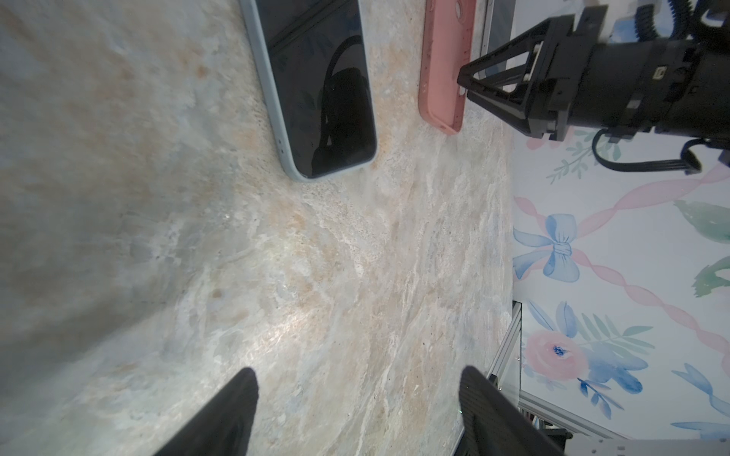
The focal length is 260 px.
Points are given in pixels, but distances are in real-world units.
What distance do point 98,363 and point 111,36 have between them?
4.41 inches

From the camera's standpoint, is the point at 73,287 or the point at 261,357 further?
the point at 261,357

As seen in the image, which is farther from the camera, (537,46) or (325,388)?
(537,46)

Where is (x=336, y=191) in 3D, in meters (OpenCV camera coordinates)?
(-0.015, -0.026, 0.172)

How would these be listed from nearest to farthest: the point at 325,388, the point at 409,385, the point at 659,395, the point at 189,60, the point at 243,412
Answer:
the point at 243,412, the point at 189,60, the point at 325,388, the point at 409,385, the point at 659,395

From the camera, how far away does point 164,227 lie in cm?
10.7

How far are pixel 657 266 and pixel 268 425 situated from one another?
639 millimetres

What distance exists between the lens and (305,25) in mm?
134

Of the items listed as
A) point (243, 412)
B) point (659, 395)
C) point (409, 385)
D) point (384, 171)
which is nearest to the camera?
point (243, 412)

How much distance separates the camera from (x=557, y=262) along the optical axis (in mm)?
542

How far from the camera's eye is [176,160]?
0.107 metres

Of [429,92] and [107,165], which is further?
[429,92]

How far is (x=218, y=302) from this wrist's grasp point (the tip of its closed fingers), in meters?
0.077

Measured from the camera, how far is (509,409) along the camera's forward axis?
0.071m

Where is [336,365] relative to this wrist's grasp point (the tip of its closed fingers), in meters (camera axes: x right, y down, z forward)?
(-0.015, 0.040, 0.094)

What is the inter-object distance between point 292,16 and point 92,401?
0.179 metres

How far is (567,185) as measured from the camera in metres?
0.484

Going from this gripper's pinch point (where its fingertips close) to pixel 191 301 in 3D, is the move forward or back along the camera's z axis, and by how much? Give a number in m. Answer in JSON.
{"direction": "forward", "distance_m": 0.022}

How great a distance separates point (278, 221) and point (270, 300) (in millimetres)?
42

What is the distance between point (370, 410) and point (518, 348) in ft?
1.932

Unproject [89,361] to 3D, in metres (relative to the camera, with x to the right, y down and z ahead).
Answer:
(-0.100, 0.044, 0.094)

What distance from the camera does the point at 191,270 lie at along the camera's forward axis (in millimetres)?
115

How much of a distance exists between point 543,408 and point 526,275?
0.380 m

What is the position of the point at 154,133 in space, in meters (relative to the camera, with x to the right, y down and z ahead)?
(-0.081, -0.037, 0.101)

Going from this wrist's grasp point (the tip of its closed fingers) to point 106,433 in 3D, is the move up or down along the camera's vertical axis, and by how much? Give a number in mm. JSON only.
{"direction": "down", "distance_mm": 22}

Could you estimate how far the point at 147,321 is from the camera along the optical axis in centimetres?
10.6

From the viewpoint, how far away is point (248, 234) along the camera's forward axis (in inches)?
5.20
